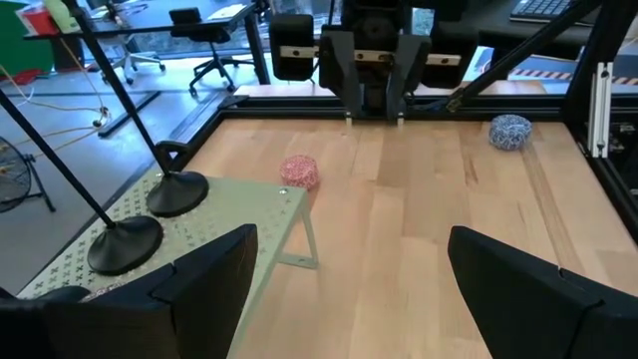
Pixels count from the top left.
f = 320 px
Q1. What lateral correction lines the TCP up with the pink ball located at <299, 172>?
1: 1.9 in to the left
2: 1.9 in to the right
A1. 1

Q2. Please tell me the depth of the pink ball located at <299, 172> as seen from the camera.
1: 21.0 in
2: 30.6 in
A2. 1

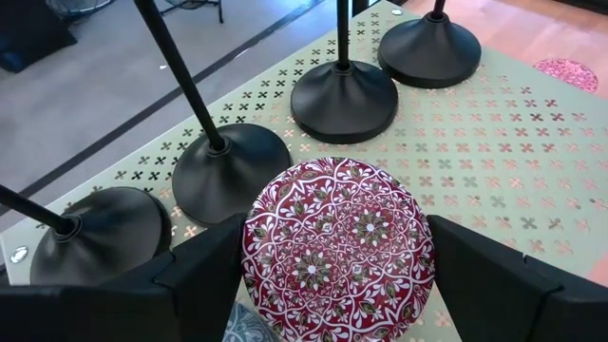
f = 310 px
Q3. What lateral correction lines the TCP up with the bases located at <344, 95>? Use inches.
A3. 0.5 in to the right

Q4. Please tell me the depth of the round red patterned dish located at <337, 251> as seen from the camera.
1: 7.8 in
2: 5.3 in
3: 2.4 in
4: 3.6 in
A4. 4

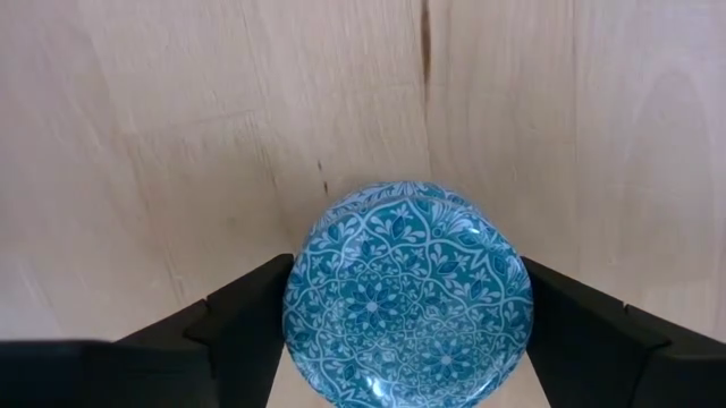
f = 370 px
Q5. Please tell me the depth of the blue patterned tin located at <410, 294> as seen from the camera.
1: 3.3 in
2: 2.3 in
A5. 1

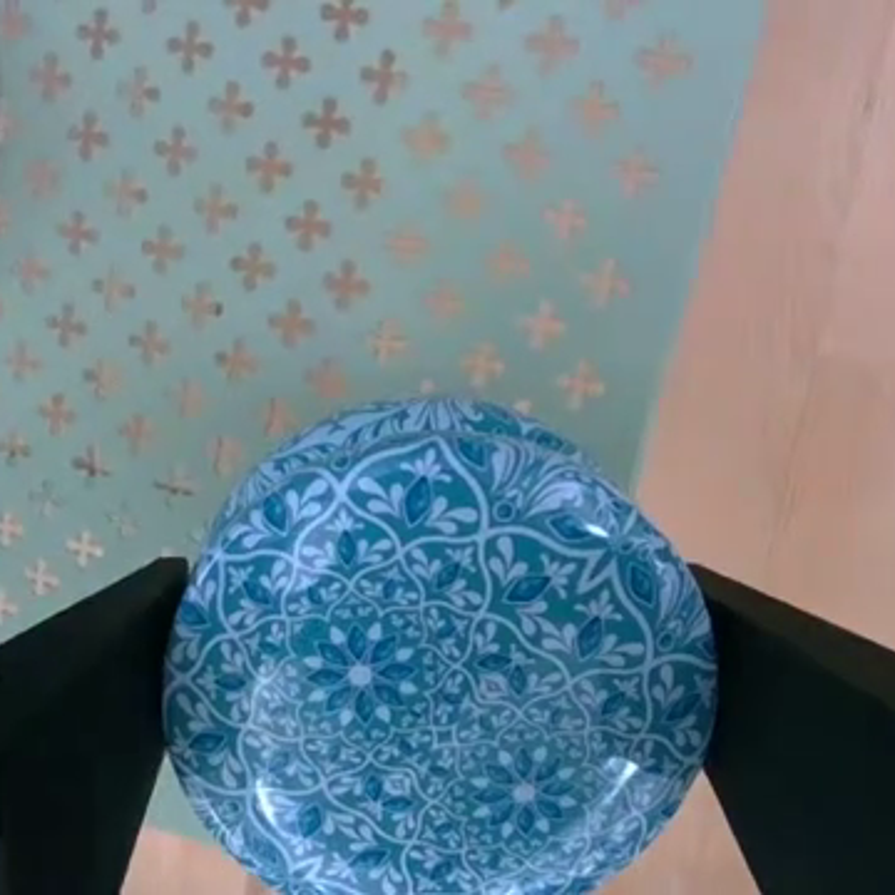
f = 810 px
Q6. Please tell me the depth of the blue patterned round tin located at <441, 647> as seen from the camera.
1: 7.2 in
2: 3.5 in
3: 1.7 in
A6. 2

